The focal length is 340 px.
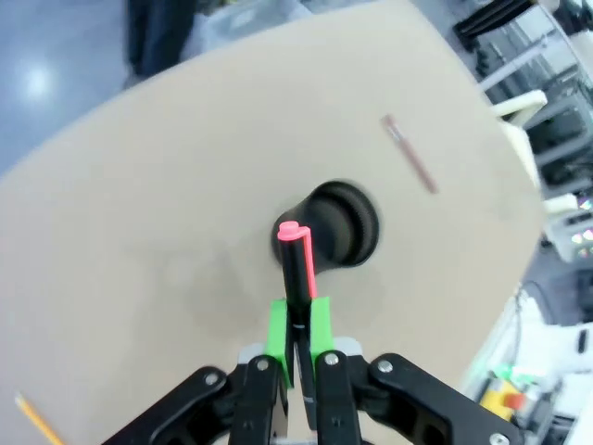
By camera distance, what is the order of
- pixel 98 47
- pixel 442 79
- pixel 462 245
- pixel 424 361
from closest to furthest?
pixel 424 361 < pixel 462 245 < pixel 442 79 < pixel 98 47

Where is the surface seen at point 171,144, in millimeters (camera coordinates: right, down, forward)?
(-147, -98, 365)

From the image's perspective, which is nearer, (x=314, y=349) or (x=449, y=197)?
(x=314, y=349)

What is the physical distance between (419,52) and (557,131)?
2.327m

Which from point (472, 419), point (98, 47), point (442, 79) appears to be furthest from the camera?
point (98, 47)

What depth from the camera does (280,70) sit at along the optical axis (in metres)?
0.436

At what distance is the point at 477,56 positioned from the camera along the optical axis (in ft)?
7.601

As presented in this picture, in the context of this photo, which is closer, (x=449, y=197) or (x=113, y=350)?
(x=113, y=350)

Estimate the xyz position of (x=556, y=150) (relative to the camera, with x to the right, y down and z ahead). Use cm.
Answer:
(173.3, -52.2, 174.5)

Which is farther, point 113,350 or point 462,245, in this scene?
point 462,245

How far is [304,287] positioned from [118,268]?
0.265 m

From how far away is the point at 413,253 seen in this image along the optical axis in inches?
17.86

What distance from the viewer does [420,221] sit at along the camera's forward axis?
470 millimetres

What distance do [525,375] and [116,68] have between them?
1.874 metres

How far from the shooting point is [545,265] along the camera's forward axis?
207.5cm

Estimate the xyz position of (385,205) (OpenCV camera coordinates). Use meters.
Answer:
(0.121, -0.032, 0.453)

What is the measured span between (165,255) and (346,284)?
0.712 ft

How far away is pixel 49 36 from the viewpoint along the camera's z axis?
116.7 cm

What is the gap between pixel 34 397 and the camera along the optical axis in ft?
0.819

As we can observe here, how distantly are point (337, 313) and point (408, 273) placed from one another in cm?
12.1

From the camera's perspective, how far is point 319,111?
444 millimetres

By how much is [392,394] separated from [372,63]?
529 mm

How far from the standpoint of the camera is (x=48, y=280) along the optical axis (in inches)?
11.30
